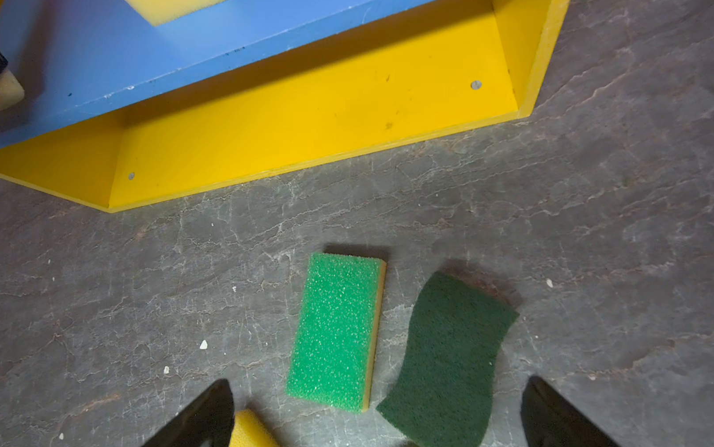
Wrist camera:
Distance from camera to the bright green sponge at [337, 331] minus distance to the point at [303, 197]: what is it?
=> -7.3 cm
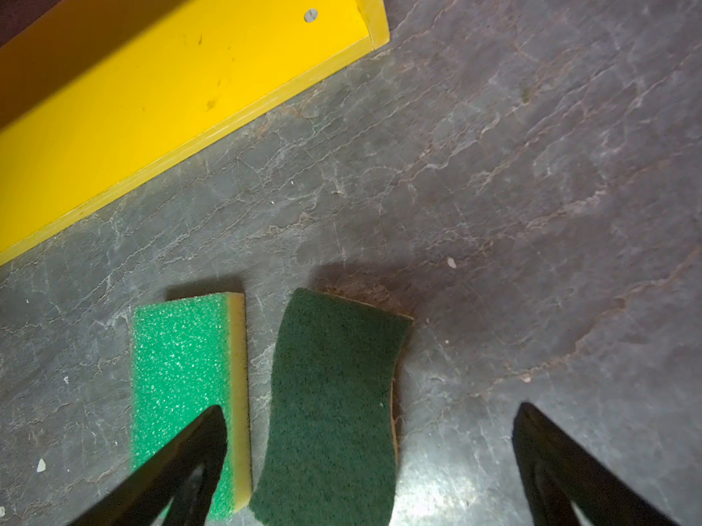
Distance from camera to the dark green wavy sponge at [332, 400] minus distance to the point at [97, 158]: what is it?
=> -9.4 cm
